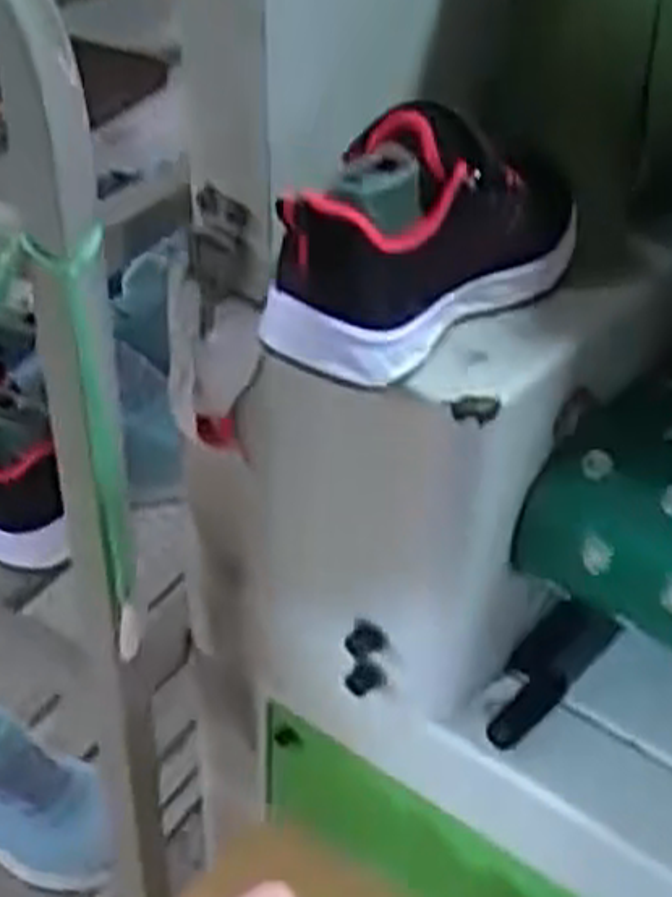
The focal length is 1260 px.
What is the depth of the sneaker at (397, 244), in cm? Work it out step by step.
Opposite edges: (258, 337), (548, 162)
True span across the view: about 12.4 cm
Span in the image = sqrt((548 - 258)^2 + (337 - 162)^2) = 339 px
Depth = focal length * true span / span in the image = 1260 * 12.4 / 339 = 46.1 cm
